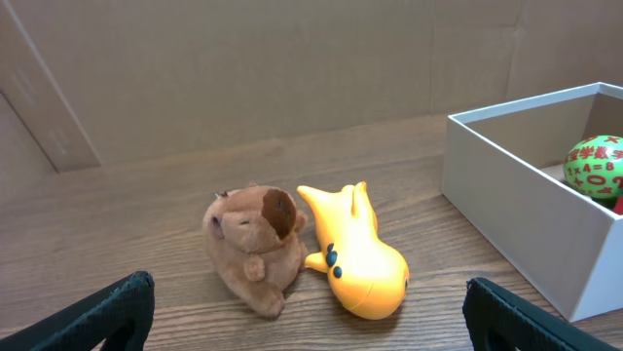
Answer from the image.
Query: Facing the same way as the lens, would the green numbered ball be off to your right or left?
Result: Right
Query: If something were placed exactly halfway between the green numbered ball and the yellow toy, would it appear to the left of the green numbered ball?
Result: Yes
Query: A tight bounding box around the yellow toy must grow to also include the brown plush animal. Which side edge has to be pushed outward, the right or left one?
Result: Left
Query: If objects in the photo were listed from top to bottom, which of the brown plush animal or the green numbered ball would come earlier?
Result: The green numbered ball
